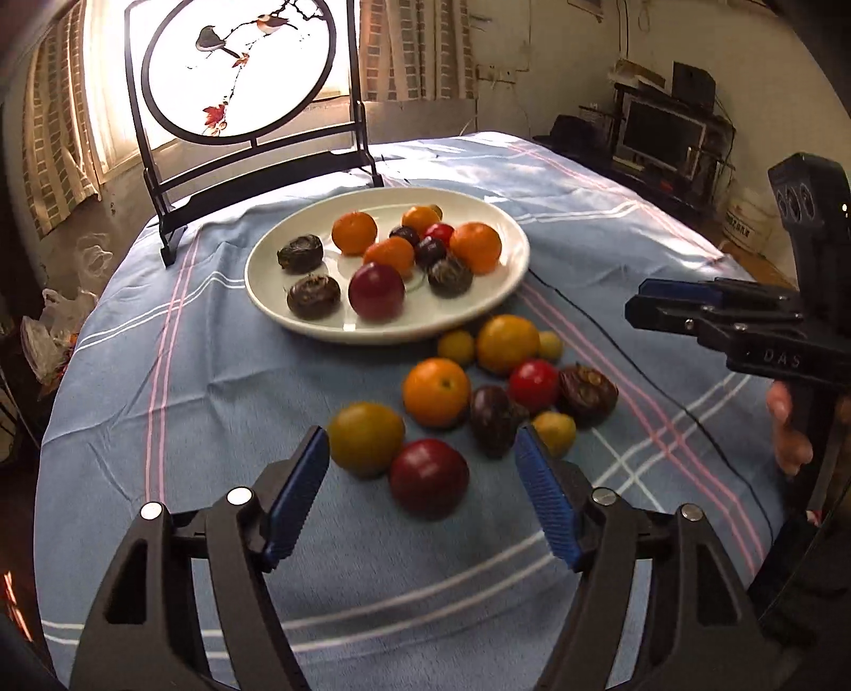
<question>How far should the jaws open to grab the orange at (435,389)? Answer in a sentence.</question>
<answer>For the orange at (435,389), the width is 3.6cm.</answer>
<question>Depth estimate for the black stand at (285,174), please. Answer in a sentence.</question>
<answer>Relative to the camera, the black stand at (285,174) sits at a depth of 43.1cm.</answer>
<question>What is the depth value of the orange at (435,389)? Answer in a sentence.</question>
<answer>The estimated depth of the orange at (435,389) from the camera is 16.4cm.</answer>
